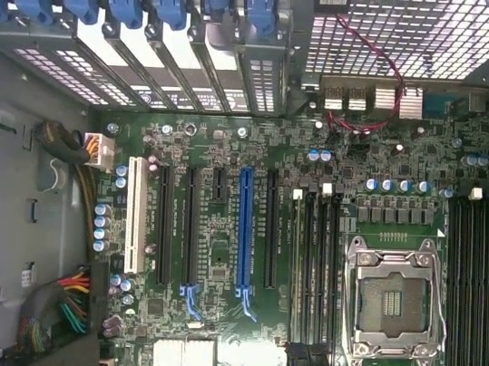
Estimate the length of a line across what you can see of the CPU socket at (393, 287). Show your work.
Real size ≈ 8.3 cm
Edges: (393, 250), (393, 357)
Size in the image = 357 - 250 = 107 px
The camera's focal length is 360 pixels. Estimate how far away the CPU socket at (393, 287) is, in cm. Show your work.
Depth = focal length × real size / size in the image = 360 × 8.3 / 107 = 27.9 cm
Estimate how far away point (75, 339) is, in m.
0.228
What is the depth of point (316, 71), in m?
0.244
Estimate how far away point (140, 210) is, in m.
0.266
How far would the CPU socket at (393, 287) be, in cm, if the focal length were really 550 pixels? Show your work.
Depth = focal length × real size / size in the image = 550 × 8.3 / 107 = 42.7 cm
